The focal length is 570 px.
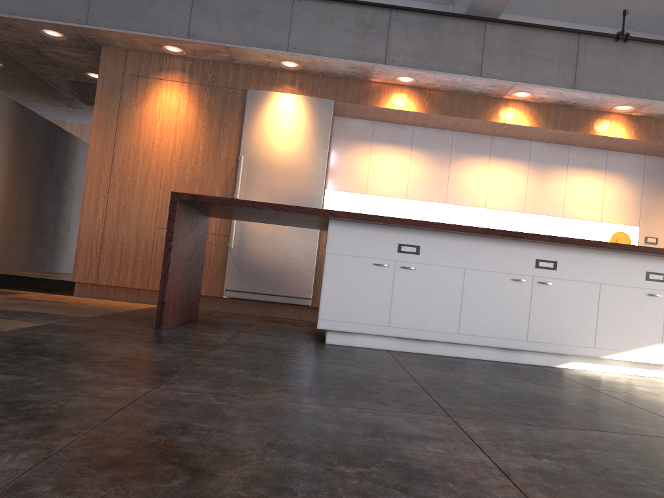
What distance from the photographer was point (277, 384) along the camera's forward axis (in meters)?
2.42

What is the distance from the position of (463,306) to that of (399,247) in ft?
2.11

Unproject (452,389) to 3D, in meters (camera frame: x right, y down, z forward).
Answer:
(0.47, 0.62, 2.79)

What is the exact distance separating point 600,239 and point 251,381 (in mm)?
6069

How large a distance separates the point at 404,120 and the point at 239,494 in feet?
19.8

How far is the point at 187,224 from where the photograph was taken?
433cm

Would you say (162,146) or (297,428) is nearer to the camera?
(297,428)

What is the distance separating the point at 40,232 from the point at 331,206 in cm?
389

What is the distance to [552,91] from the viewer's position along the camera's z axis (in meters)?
6.08

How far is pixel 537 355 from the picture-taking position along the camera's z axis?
431cm

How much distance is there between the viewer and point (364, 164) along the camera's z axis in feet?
22.6

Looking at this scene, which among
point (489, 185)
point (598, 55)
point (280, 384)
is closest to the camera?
point (280, 384)

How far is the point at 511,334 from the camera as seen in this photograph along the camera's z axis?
4.24 metres

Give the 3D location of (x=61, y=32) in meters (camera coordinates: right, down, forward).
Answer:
(-3.06, -2.37, 5.95)

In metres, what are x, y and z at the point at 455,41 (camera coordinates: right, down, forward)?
(1.02, -2.28, 5.95)

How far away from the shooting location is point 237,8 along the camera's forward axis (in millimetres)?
5816

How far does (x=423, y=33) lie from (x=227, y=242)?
300 centimetres

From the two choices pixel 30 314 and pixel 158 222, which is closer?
pixel 30 314

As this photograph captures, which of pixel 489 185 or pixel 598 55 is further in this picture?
pixel 489 185

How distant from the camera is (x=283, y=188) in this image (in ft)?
20.4

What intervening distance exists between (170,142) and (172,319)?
2716mm

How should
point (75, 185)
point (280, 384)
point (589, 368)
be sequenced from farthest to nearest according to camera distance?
point (75, 185) → point (589, 368) → point (280, 384)

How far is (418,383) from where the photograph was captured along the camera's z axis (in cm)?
286
